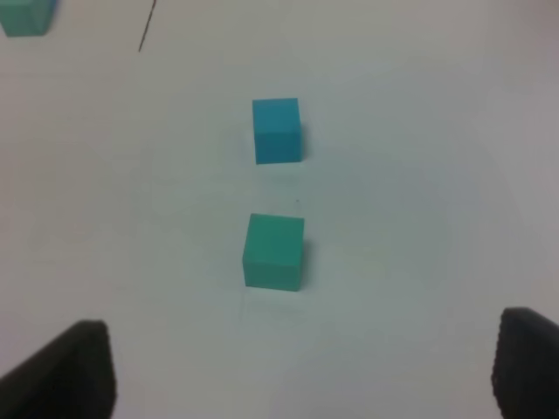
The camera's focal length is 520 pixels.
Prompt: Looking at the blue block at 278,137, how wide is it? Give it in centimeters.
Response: 3.8cm

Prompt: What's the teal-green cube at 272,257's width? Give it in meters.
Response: 0.040m

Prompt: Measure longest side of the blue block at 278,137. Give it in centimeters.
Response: 5.4cm

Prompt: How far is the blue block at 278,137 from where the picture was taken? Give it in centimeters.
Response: 43.6cm

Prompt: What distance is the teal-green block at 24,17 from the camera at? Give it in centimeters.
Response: 56.7cm

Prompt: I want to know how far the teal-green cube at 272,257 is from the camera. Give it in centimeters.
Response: 35.9cm

